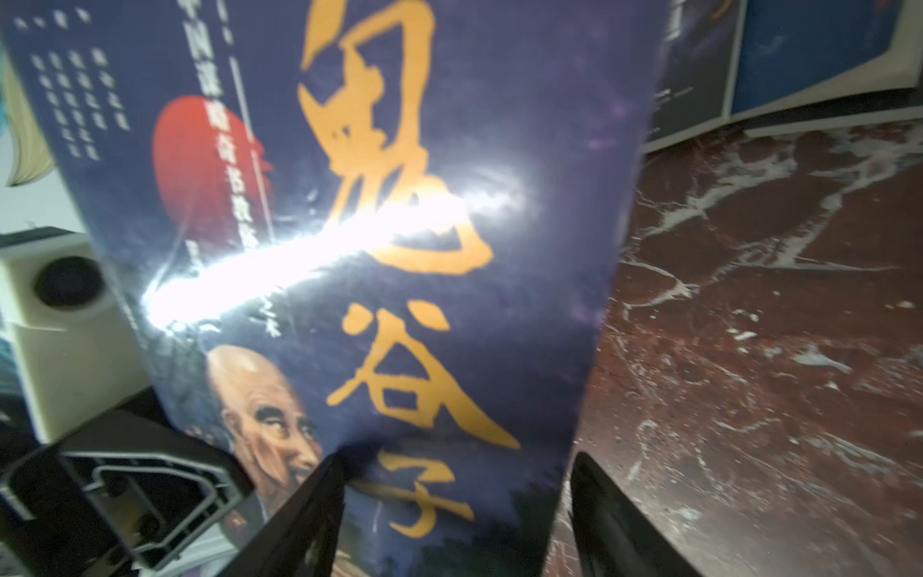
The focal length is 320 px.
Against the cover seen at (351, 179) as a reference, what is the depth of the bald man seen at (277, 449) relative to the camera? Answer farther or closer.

farther

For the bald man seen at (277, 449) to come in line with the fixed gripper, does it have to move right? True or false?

true

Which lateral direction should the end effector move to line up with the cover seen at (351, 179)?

left

